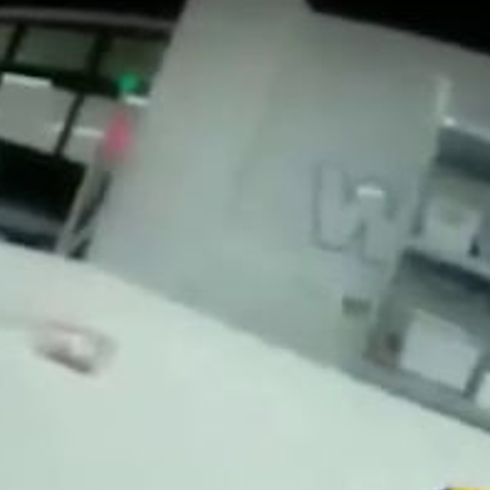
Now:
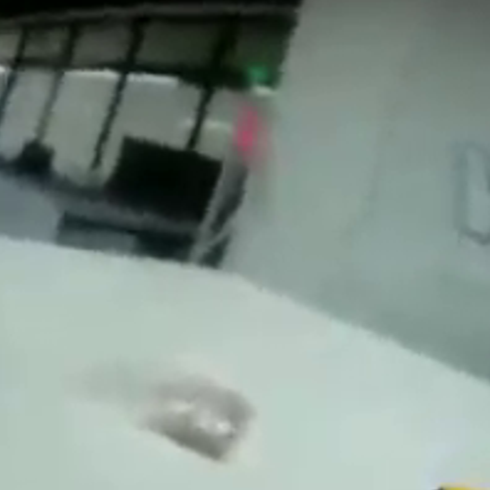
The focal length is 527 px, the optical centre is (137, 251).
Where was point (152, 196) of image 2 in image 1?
[17, 196]
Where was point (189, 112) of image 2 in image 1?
[59, 117]
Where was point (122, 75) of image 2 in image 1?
out of view
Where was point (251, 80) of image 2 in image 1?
[122, 89]
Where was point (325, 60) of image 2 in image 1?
[195, 75]
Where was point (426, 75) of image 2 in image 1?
[292, 95]
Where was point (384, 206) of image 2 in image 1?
[241, 215]
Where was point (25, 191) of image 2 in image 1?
out of view
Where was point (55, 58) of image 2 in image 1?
out of view
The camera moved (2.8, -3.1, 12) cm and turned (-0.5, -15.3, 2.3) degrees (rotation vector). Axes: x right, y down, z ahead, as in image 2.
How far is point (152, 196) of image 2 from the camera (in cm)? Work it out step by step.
Match in image 1: (17, 196)
Lens distortion: small
Corrected for the turn = (17, 196) rotated by (0.5, 15.3, -2.3) degrees = (158, 195)
Disparity in x = 158 − 152 = 6 px, too small to triangulate
Depth ≈ 337.2 cm
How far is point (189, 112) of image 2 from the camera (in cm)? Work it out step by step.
Match in image 1: (59, 117)
Lens distortion: too large to triangulate
Depth ≈ 395.7 cm
